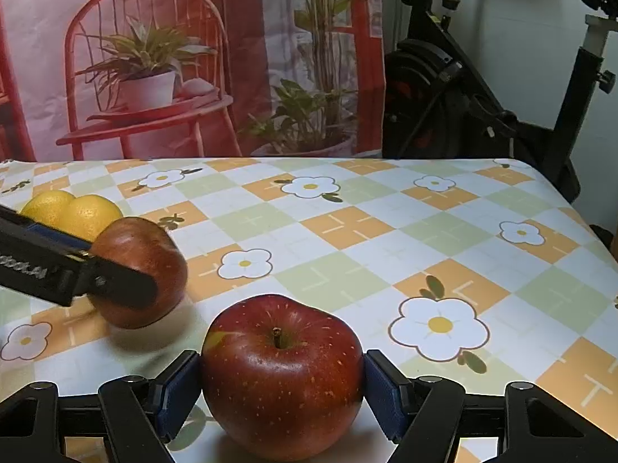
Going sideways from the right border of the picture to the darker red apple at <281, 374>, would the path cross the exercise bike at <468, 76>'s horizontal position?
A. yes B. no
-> A.
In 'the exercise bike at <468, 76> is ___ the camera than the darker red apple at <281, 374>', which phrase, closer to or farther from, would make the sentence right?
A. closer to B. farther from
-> B.
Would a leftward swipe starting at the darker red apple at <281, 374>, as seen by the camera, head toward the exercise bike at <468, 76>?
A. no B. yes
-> A.
